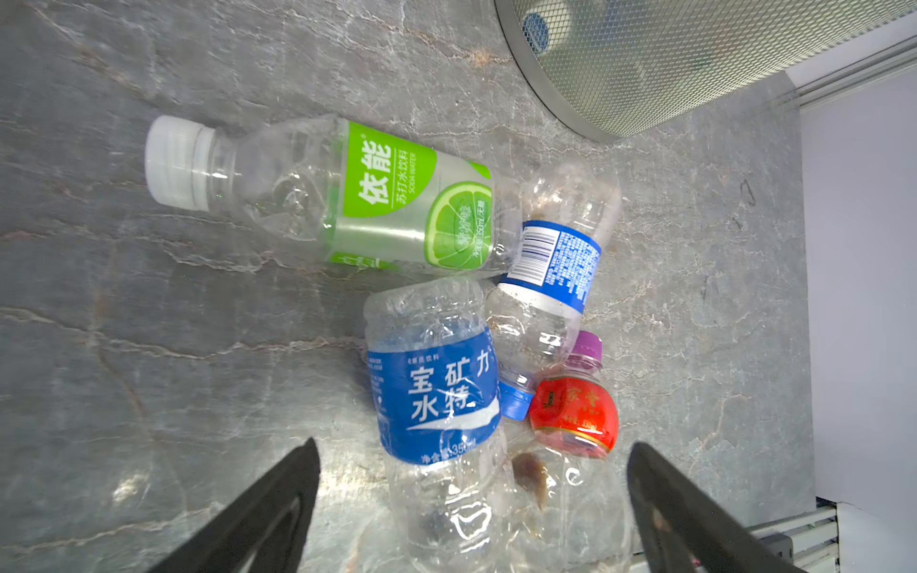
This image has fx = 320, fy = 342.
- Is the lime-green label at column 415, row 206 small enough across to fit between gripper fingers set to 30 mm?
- no
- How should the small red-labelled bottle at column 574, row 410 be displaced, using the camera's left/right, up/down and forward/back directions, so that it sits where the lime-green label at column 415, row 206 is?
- left: 91 mm; up: 108 mm; back: 56 mm
